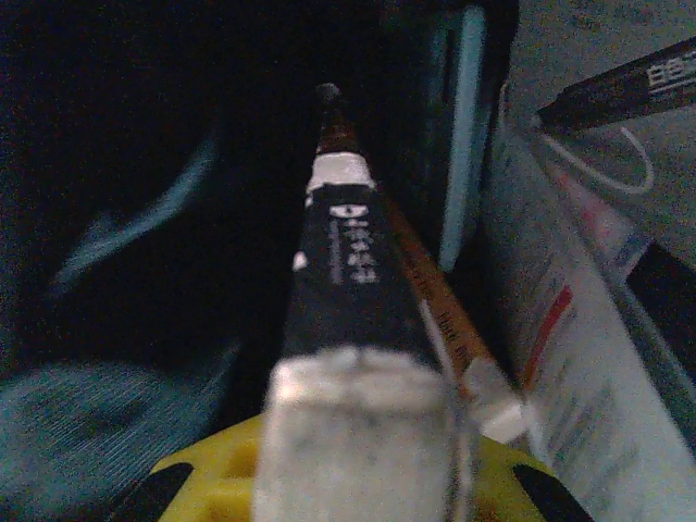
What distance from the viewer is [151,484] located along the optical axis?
59 mm

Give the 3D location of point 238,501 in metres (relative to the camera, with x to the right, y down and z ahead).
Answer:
(-0.016, 0.034, 0.059)

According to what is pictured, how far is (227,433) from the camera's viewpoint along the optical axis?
7.3 centimetres

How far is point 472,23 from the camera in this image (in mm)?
142

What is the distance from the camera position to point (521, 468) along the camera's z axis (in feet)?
0.206

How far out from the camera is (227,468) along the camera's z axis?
6.5 cm

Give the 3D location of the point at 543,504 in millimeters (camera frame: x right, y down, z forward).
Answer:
(25, 32, 55)

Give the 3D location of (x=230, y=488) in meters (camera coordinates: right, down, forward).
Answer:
(-0.017, 0.032, 0.059)

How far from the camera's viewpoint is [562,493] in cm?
5.8

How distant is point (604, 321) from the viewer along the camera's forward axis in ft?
0.368

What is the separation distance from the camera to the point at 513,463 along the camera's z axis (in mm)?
64

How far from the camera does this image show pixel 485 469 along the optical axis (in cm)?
6.3
